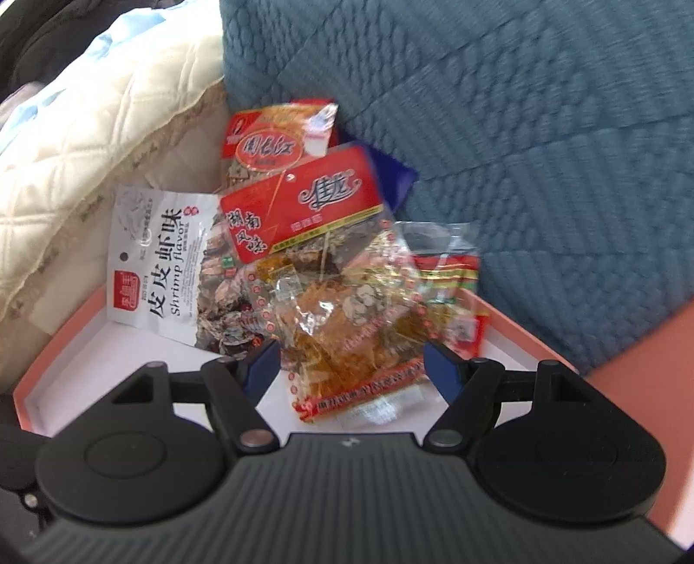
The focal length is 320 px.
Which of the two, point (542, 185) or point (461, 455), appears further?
point (542, 185)

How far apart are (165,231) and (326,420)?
16.9cm

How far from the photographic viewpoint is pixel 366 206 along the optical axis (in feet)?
0.586

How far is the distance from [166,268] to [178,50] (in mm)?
171

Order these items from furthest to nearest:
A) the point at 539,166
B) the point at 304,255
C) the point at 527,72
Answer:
the point at 304,255 → the point at 539,166 → the point at 527,72

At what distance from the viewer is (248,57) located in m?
0.196

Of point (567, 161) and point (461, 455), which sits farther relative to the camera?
point (567, 161)

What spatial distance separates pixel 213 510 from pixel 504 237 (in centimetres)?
19.6

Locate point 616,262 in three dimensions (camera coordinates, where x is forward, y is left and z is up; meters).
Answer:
(0.131, -0.141, 0.004)

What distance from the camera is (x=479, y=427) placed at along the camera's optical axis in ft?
0.199

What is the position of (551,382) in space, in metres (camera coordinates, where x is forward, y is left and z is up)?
(0.072, -0.054, -0.031)

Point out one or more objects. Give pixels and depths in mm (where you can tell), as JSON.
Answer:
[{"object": "orange packet", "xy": [277, 134]}, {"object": "white shrimp-flavour packet", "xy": [160, 256], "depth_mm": 200}, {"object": "red packet", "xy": [312, 200], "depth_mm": 176}, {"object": "blue quilted cushion", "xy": [520, 130], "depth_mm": 135}]

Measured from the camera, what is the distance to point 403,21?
0.433ft

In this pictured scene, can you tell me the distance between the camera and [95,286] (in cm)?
19.7

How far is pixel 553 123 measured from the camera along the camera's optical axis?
11.8 cm

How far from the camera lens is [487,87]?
0.131 m

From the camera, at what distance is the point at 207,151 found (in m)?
0.231

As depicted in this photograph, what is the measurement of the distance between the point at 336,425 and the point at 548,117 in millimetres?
187
